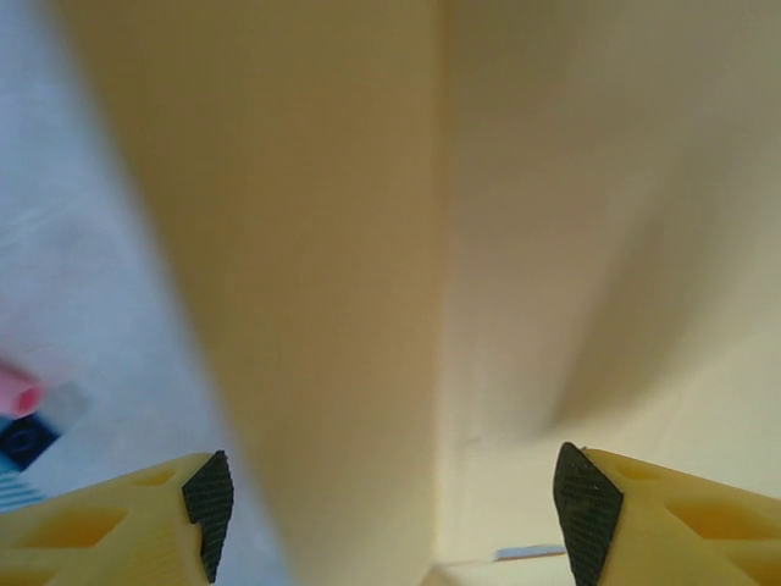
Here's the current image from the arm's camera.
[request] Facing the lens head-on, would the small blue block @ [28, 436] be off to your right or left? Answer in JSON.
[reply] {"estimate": "right"}
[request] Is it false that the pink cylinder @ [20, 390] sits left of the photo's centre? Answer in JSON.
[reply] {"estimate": "no"}
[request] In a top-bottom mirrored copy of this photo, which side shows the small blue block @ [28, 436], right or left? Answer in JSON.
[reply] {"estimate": "left"}
